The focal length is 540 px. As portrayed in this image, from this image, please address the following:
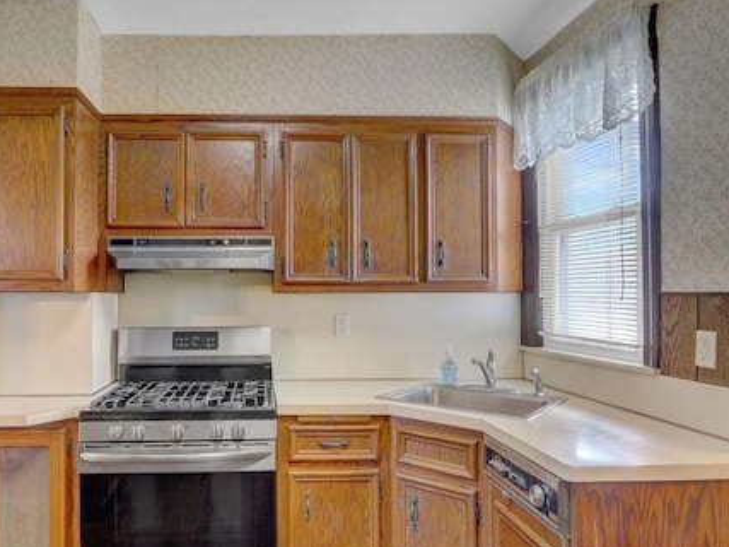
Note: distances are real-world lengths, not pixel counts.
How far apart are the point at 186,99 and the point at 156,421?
1.48 metres

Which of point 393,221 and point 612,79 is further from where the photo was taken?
point 393,221

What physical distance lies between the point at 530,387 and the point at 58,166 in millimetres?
2323

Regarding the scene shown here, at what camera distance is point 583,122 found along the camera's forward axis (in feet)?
7.40

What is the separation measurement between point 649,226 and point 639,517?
3.34 ft

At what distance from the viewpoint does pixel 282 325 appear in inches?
108

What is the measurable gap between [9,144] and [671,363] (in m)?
2.62

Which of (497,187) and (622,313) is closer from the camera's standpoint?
(622,313)

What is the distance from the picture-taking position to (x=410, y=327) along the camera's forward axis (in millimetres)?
2846

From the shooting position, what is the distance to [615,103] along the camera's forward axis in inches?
83.0

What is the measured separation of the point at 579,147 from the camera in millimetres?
2507

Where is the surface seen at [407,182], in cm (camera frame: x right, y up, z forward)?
(19, 43, 263)

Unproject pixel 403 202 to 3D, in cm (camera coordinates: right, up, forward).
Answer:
(17, 33, 263)

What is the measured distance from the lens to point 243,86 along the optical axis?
255 centimetres

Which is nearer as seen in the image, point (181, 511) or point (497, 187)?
point (181, 511)

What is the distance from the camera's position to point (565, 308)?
262 cm

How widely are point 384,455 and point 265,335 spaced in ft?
2.80

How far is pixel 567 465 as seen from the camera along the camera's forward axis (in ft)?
4.84

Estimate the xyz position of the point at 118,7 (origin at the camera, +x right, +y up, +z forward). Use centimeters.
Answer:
(-107, 116, 227)

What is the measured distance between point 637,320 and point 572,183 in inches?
27.7

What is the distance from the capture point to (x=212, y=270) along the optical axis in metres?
2.66
